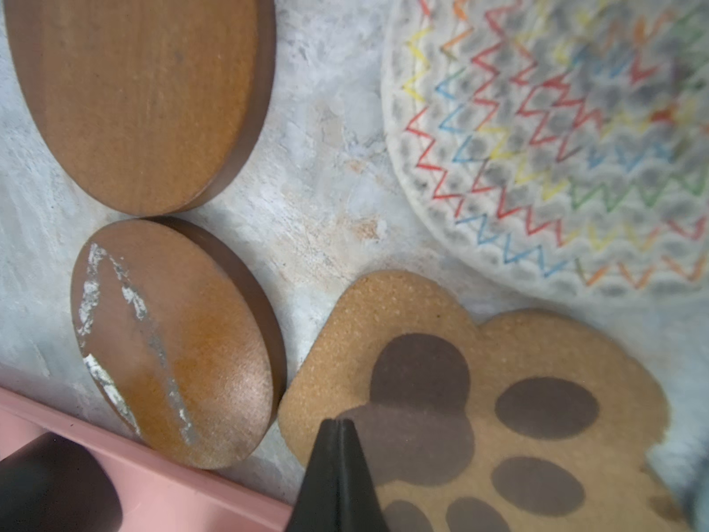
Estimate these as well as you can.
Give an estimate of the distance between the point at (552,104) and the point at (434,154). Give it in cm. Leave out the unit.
2.8
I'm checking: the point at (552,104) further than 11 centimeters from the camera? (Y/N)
N
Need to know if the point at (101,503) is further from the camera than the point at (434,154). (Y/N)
Y
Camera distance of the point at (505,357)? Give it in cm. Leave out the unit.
8.8
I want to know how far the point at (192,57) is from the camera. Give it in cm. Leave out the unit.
8.7
